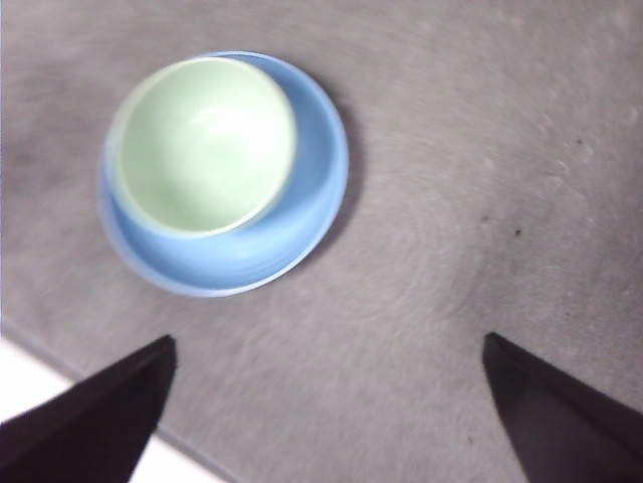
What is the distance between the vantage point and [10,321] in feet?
1.255

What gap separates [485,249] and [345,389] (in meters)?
0.143

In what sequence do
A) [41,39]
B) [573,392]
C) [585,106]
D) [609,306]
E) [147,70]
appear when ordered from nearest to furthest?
1. [573,392]
2. [609,306]
3. [585,106]
4. [147,70]
5. [41,39]

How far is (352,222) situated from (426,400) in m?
0.138

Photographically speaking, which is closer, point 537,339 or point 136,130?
point 537,339

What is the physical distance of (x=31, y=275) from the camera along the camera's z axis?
15.27 inches

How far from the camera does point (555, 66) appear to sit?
0.347 meters

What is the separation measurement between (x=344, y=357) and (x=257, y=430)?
82 millimetres

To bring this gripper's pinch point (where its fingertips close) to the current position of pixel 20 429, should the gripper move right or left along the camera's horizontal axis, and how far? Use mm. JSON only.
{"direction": "left", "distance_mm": 54}

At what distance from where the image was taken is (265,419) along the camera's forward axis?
1.084 feet

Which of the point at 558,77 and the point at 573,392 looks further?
the point at 558,77

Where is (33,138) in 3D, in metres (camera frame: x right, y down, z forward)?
(-0.270, -0.093, 0.416)

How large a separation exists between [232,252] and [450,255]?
0.543 ft

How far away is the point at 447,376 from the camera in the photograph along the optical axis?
12.40 inches

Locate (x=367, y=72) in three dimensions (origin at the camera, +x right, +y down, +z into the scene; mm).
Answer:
(31, -137, 372)

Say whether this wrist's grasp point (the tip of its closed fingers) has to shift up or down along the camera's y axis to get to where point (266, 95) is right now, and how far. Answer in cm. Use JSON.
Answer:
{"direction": "up", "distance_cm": 13.4}

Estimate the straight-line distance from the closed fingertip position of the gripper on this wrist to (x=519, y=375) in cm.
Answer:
4.7

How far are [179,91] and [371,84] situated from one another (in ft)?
0.493

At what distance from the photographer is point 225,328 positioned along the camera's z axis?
0.349 m

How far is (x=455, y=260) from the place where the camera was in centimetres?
32.9

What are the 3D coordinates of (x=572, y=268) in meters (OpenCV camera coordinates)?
(0.169, 0.019, 0.317)

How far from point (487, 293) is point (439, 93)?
160mm

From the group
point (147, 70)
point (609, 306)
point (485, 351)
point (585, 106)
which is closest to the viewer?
point (485, 351)

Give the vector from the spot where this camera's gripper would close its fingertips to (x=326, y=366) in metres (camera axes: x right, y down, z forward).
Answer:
(-0.004, 0.063, 0.207)

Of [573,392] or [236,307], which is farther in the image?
[236,307]

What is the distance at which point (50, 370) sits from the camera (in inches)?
14.54

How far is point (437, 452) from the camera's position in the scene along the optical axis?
1.007ft
